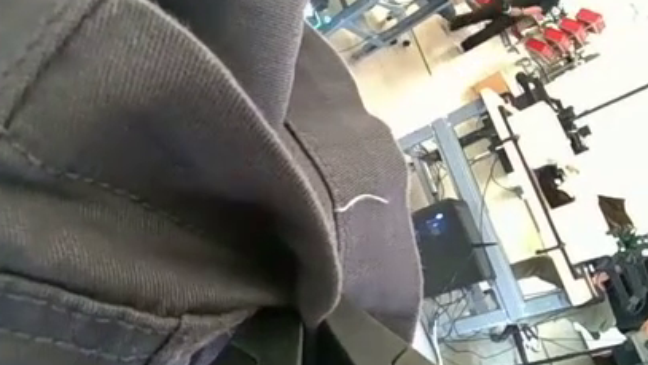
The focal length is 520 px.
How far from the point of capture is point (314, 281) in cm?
9.2

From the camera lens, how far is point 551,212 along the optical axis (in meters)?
3.041

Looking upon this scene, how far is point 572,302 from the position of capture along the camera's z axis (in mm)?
2921

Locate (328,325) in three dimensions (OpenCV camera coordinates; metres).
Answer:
(0.001, 0.022, 0.080)

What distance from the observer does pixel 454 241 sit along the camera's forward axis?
3.098m

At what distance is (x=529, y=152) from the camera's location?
10.262 feet

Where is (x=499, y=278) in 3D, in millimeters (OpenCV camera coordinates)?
(975, 546, 3054)

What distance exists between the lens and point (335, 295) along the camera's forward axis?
88mm

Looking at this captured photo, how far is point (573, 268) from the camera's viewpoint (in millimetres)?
2953

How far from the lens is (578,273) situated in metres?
2.963

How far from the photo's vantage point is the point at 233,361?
6.4 cm

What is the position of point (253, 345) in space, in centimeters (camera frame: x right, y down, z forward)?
(-1.0, 2.2, 6.9)
